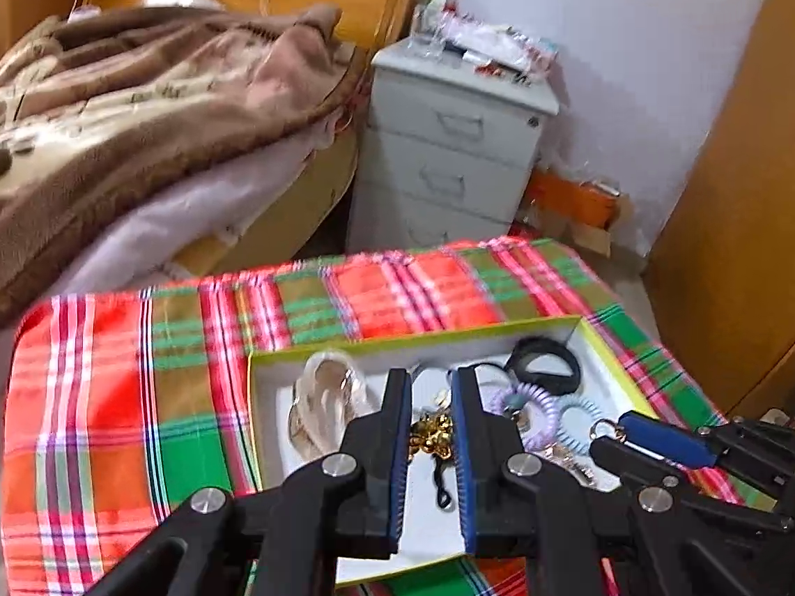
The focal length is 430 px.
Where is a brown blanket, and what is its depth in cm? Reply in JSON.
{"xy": [96, 113], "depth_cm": 59.0}
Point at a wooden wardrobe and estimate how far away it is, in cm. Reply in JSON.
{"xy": [782, 248], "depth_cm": 72.8}
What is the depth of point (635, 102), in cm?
118.2
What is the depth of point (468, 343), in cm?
32.6
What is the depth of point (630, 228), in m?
1.430
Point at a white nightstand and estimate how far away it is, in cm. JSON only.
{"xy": [453, 138], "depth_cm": 89.8}
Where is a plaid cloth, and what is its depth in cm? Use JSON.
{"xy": [127, 412], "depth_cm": 22.0}
